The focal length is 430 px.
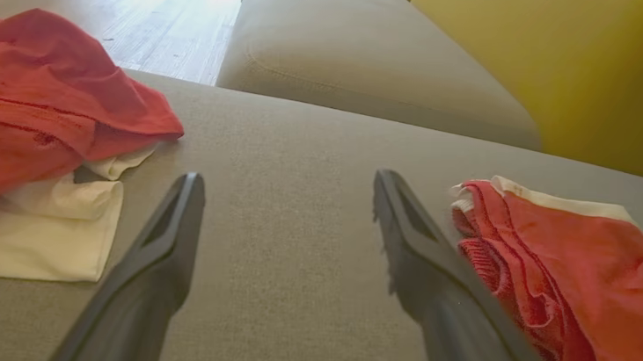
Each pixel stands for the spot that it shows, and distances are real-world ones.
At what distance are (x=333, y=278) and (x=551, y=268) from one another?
13.0 cm

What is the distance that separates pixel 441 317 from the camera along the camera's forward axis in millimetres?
75

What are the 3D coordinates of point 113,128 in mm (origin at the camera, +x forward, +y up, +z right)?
(293, 36, -148)

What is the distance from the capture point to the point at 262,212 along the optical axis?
1.000 ft

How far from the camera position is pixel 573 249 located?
31.0 centimetres

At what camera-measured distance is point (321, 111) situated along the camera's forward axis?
46.8cm

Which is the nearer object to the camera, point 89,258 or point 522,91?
point 89,258

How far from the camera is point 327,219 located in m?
0.318

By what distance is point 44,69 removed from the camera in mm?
261

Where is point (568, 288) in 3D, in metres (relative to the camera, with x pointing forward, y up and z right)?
(0.271, -0.062, 0.143)

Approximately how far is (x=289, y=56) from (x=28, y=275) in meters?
0.544

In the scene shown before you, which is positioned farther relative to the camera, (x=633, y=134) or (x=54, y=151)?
(x=633, y=134)

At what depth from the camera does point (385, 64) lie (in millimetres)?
745

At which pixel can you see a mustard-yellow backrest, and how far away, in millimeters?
[602,33], 735 millimeters

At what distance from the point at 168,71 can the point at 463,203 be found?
1.170m

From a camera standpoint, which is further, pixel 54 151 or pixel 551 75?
pixel 551 75

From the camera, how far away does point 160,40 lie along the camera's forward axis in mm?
1461

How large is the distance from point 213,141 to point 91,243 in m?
0.141
